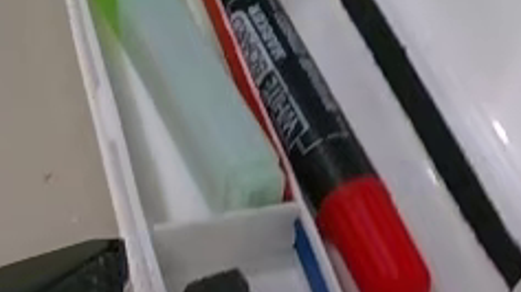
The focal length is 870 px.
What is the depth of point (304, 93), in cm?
22.0
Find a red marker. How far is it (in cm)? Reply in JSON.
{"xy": [352, 205], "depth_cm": 20.1}
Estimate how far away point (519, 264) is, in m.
0.201
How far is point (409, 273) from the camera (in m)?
0.194
